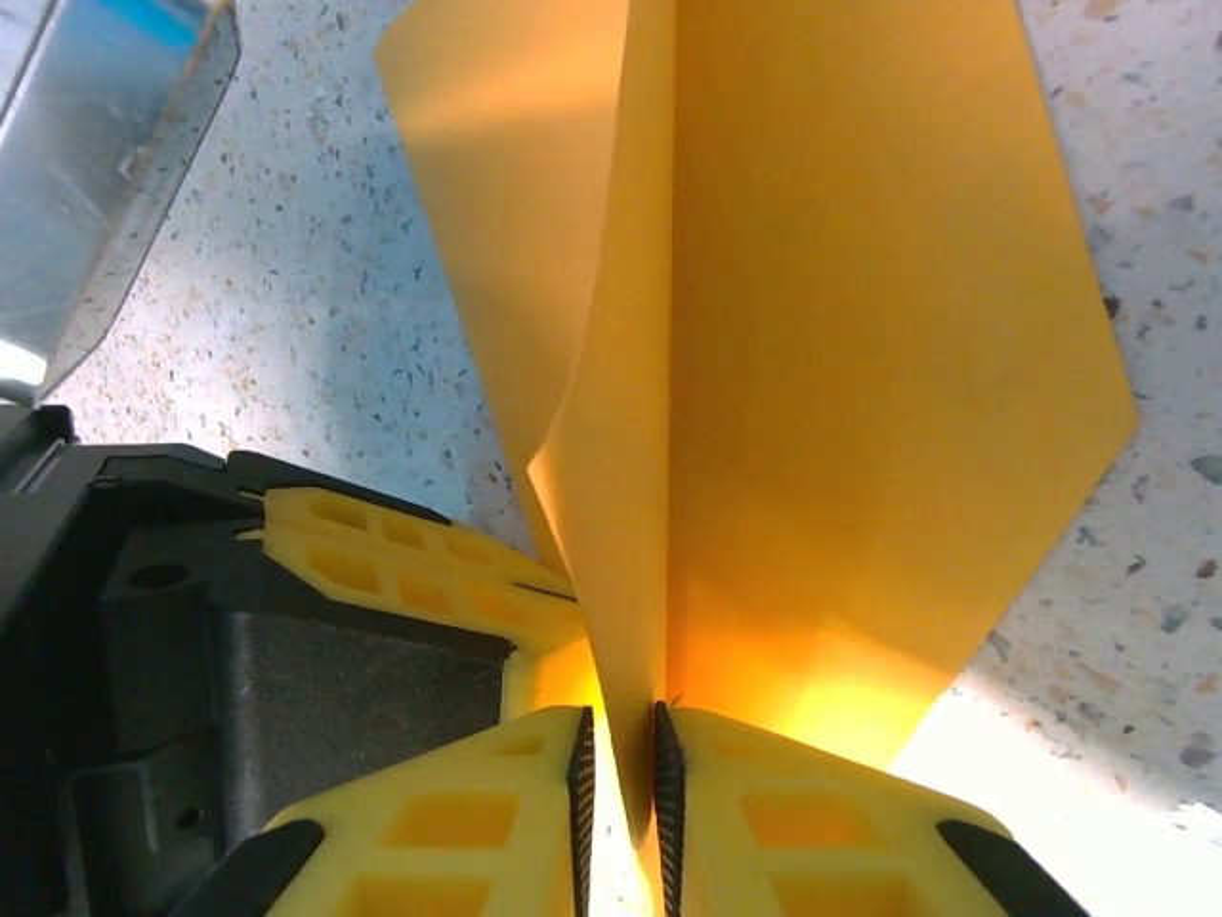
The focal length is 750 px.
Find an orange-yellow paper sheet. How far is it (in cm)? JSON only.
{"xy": [760, 247], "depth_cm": 10.7}
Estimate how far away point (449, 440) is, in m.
0.154
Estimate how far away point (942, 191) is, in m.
0.092
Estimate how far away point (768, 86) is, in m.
0.102
